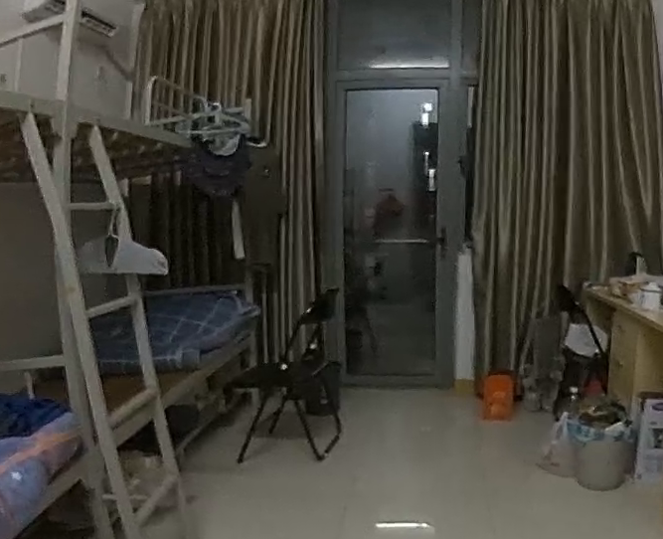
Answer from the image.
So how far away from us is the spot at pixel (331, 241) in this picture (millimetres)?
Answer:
3855 mm
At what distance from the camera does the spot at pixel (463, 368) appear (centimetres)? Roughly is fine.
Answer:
375 cm
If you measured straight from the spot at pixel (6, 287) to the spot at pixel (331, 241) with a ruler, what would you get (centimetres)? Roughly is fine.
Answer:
196 cm
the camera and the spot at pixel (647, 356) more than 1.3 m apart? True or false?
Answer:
True
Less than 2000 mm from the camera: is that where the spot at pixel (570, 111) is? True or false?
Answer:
False
